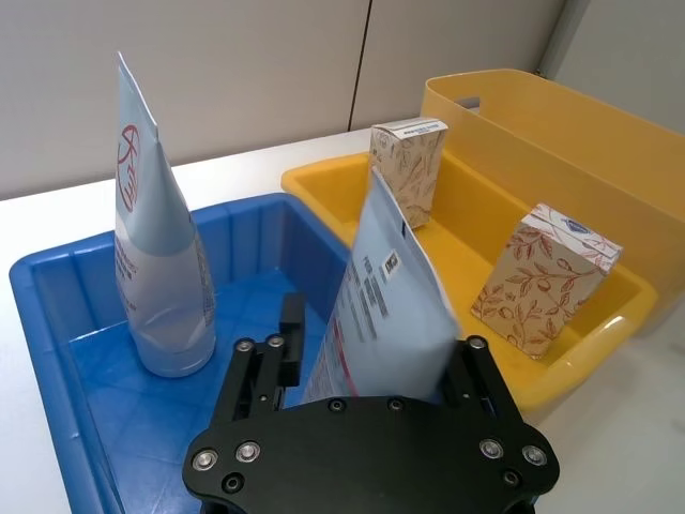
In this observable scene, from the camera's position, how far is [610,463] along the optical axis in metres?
0.283

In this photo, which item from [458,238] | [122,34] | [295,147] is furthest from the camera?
[295,147]

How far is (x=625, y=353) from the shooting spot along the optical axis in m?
0.364

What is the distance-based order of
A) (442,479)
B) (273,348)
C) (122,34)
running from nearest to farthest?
(442,479)
(273,348)
(122,34)

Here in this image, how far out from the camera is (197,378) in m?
0.269

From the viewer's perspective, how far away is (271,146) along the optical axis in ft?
1.658

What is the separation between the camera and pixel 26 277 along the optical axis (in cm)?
22.6

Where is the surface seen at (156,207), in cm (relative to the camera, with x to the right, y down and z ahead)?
(-7.7, -2.2, 17.4)

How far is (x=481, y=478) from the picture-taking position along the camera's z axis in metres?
0.096

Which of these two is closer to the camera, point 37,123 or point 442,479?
point 442,479

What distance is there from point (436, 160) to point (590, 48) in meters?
0.514

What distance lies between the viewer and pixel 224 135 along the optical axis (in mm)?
461

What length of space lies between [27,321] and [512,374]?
31.0 cm

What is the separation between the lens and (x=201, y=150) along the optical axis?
0.455 metres

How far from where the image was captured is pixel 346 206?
38.6 cm

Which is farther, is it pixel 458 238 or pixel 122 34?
pixel 458 238

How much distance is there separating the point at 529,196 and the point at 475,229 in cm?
6.0

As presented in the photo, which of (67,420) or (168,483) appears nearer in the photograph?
(67,420)

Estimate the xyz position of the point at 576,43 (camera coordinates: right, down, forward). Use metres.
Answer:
(0.391, -0.360, 0.695)

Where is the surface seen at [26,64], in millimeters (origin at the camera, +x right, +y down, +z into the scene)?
(-243, -149, 321)

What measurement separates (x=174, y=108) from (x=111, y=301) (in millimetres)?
223

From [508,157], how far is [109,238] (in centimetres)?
31.7

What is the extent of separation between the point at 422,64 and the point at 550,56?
31.1cm
